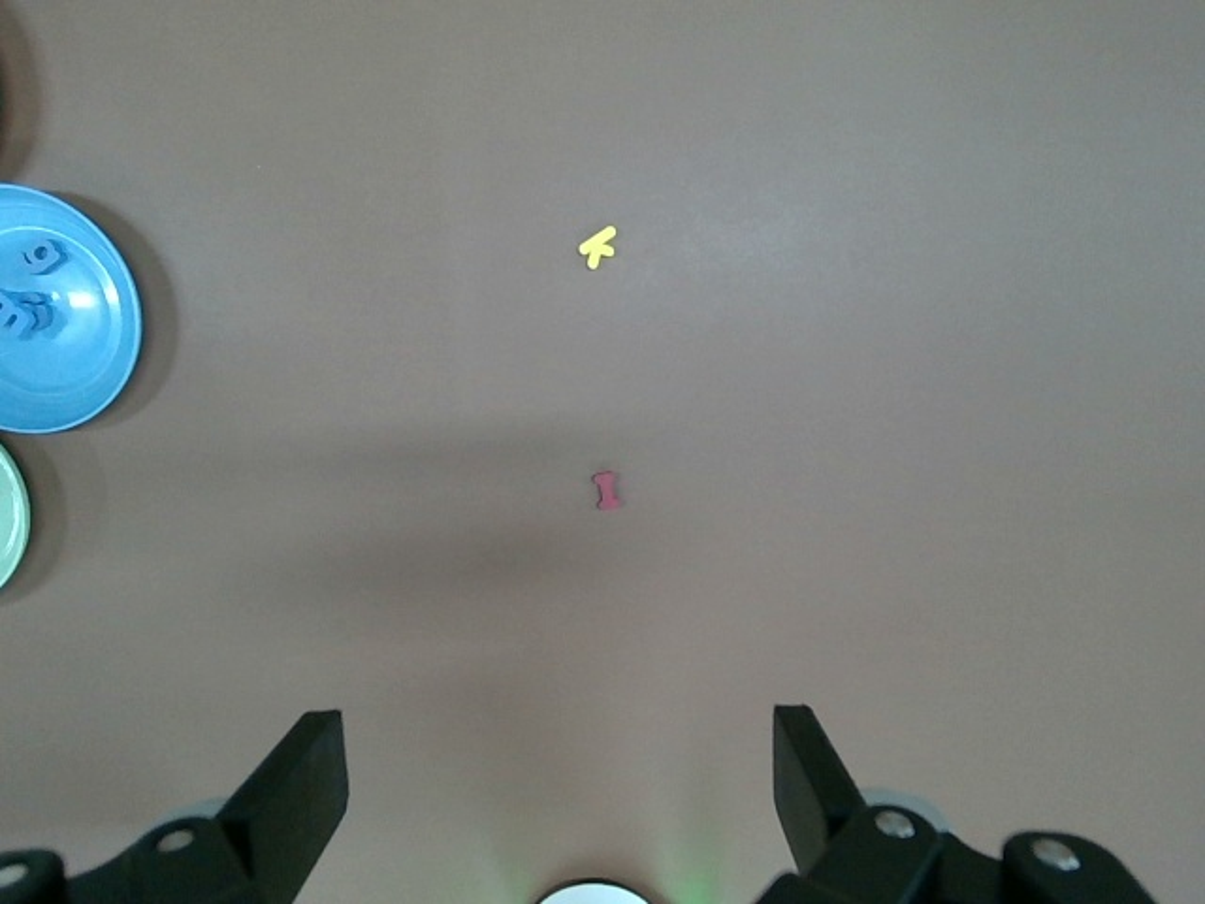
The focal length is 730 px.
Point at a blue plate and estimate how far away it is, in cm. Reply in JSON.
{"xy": [68, 296], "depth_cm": 60.3}
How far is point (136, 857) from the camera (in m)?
0.10
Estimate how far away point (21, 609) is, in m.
0.66
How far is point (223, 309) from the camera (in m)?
0.61
